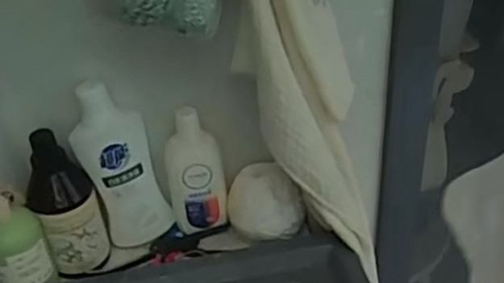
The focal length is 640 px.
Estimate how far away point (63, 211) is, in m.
0.794
